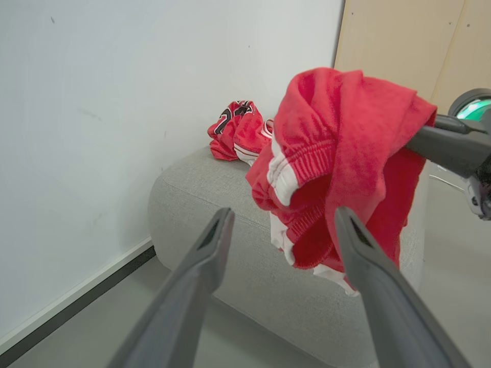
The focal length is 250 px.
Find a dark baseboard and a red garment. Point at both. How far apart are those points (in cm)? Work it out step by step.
Dark baseboard: pixel (58, 320), depth: about 54.5 cm
Red garment: pixel (240, 133), depth: about 50.0 cm
Difference in the image plane: about 59.1 cm
Depth difference = 54.5 - 50.0 = 4.5 cm
Straight-line distance = sqrt(difference in the image plane^2 + depth difference^2) = sqrt(59.1^2 + 4.5^2) = 59.3 cm
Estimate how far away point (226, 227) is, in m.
0.094
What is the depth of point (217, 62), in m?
0.728
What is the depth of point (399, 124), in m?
0.135
